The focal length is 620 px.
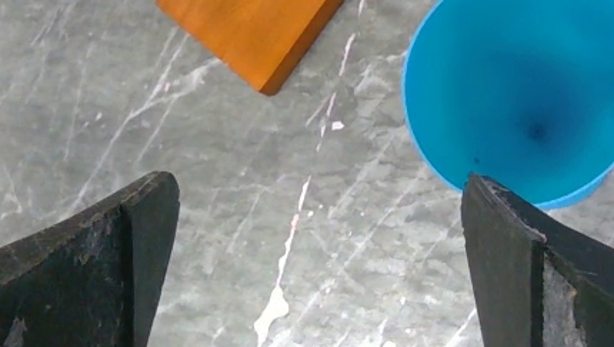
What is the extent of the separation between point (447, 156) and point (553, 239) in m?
0.139

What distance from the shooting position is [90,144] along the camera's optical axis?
49.7 centimetres

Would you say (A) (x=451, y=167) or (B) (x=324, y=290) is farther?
(B) (x=324, y=290)

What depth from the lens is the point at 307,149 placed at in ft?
1.364

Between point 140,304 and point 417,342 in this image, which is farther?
point 417,342

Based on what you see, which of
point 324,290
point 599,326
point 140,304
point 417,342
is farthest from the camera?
point 324,290

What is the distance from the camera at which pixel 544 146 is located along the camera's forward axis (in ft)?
0.941

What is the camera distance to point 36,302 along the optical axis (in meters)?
0.089

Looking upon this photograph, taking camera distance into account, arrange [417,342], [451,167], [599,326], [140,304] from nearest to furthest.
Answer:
[599,326]
[140,304]
[451,167]
[417,342]

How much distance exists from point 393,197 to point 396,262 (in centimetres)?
3.9

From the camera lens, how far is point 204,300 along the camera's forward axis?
0.438 metres

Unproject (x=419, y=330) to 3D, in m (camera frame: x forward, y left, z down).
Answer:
(0.374, -0.067, 0.092)

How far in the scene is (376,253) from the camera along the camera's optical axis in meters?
0.389

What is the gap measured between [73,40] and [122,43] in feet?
0.172

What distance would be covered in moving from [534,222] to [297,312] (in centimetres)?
31.3

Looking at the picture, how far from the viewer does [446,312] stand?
368mm

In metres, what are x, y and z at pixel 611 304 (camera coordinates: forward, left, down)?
(0.070, -0.035, 0.015)

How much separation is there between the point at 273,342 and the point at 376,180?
0.124 m

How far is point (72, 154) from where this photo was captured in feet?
1.651

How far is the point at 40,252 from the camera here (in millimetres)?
100

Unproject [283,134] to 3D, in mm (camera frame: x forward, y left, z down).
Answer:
(424, 16, -27)

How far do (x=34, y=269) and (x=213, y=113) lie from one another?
36.4 cm

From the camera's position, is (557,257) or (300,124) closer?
(557,257)
